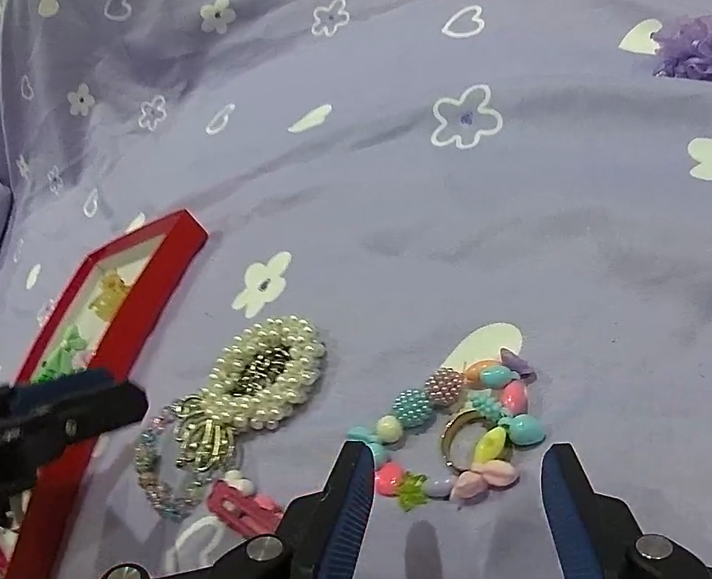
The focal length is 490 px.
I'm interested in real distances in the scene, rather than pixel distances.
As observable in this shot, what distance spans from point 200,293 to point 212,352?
62 millimetres

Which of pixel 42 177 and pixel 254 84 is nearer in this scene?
pixel 254 84

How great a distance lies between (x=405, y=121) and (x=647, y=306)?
0.19 m

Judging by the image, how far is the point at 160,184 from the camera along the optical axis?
0.48 meters

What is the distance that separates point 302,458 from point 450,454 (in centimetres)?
6.3

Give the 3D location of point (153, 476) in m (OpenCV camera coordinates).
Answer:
(-0.108, 0.091, 0.225)

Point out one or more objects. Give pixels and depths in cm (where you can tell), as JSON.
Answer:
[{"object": "pink clip", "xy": [245, 505], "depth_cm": 17.5}, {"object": "coloured bracelet", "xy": [459, 425]}]

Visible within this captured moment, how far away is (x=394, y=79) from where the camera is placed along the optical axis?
34.1 cm

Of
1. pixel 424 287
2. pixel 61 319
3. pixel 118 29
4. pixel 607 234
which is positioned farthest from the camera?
pixel 118 29

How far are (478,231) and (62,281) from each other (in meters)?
0.51

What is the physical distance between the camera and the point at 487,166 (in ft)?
0.77

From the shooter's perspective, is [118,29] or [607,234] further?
[118,29]

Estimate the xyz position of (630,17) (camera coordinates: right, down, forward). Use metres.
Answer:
(0.178, -0.196, 0.264)

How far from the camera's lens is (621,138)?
200 mm

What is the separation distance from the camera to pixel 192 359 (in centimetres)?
27.1

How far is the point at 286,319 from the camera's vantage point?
22.9 cm

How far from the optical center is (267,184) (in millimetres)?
342

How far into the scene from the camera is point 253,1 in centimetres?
46.0
